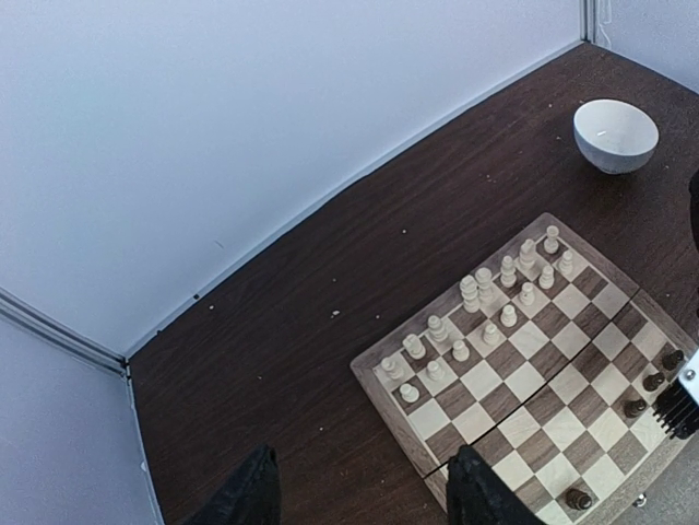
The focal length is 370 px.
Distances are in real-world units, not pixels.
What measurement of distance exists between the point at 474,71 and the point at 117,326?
0.764 metres

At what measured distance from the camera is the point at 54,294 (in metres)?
0.436

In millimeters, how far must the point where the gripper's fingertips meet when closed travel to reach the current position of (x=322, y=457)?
308

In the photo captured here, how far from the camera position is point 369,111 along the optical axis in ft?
1.725

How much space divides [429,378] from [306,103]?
15.33 inches

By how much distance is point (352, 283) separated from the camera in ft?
1.532

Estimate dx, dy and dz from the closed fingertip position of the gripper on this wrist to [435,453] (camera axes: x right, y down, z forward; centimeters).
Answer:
(6.8, 11.1, 21.1)

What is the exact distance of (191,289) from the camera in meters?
0.574

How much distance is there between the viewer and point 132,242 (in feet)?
1.539

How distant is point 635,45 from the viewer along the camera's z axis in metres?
0.531

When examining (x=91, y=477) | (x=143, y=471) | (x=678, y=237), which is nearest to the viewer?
(x=678, y=237)

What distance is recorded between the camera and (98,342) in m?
0.534

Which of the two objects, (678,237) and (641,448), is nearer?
(641,448)

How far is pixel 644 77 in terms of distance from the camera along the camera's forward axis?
0.479 m

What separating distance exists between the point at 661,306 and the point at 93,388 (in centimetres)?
80.7

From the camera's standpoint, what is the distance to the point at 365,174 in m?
0.569

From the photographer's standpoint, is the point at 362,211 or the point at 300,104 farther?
the point at 362,211

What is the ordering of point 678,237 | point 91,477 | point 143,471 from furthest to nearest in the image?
point 143,471, point 91,477, point 678,237

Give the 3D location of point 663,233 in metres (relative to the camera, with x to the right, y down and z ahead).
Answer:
(0.372, -0.048, 0.343)

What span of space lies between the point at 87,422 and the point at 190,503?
0.214m

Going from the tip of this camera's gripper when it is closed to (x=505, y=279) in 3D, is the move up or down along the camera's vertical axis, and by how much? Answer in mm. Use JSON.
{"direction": "up", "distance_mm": 47}

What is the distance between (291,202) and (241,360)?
254 mm

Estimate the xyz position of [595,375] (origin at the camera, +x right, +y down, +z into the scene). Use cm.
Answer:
(21.9, 9.5, 28.5)

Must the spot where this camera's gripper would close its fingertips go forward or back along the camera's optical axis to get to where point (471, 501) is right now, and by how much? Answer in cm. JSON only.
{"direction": "back", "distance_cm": 2.3}

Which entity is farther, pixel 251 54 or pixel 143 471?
pixel 143 471

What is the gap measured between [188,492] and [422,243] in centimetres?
44.9

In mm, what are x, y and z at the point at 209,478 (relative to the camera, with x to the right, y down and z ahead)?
(-189, 258, 388)
